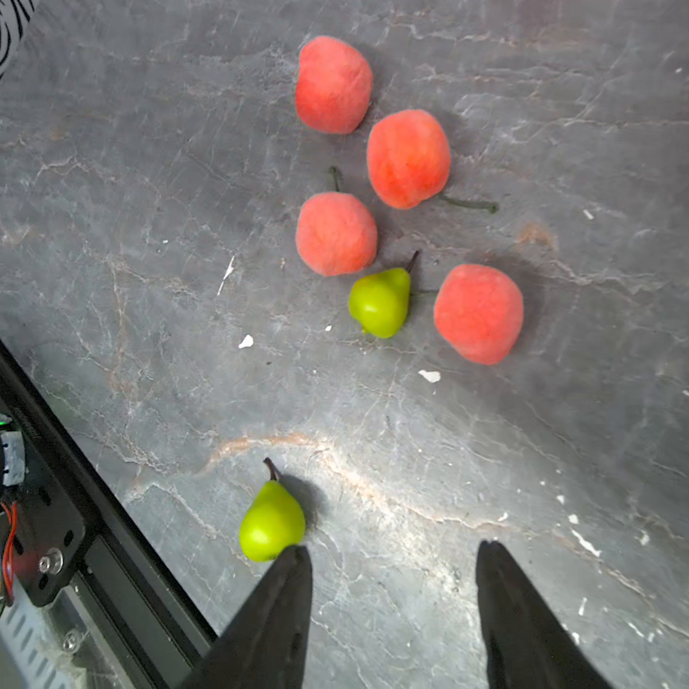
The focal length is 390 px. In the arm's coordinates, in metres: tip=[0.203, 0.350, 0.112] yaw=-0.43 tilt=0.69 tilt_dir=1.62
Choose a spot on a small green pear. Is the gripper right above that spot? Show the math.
Small green pear: at (271, 529)
Spot straight below the gripper: (461, 479)
Offset right in the picture ~ -0.088 m
Offset up in the picture ~ -0.023 m
Picture right, in the arm's axes = (cos(yaw), sin(yaw)) = (cos(-0.43), sin(-0.43)) = (0.909, -0.417)
Picture up, in the arm's axes = (-sin(yaw), cos(yaw)) = (0.417, 0.909)
Move = offset right * picture right + offset up * picture up = -0.088 * (0.909, -0.417) + (-0.023) * (0.417, 0.909) = (-0.090, 0.016) m
Target = tip + move = (0.203, 0.350) + (-0.090, 0.016) = (0.113, 0.366) m
Distance to move = sqrt((-0.090)**2 + 0.016**2) = 0.091 m
Lined up (within 0.02 m)? 0.091 >= 0.02, so no
